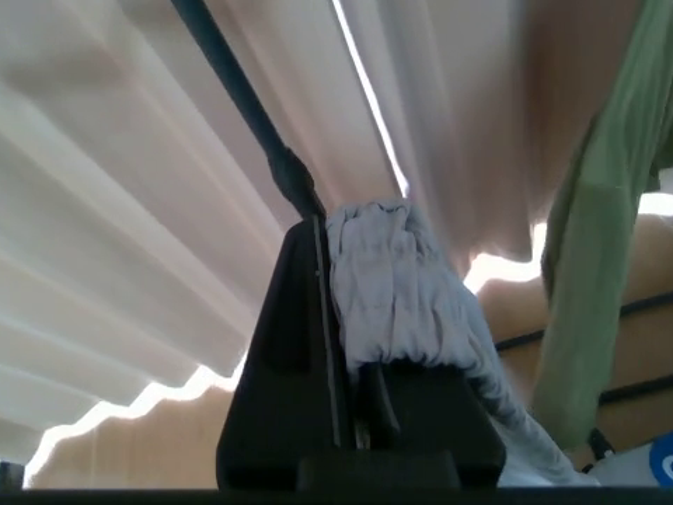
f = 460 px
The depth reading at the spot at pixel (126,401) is 1276 millimetres.
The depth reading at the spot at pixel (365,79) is 633 millimetres.
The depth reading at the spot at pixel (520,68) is 691 millimetres.
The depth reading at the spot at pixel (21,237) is 724 millimetres.
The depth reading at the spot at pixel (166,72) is 566 millimetres.
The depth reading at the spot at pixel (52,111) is 569 millimetres.
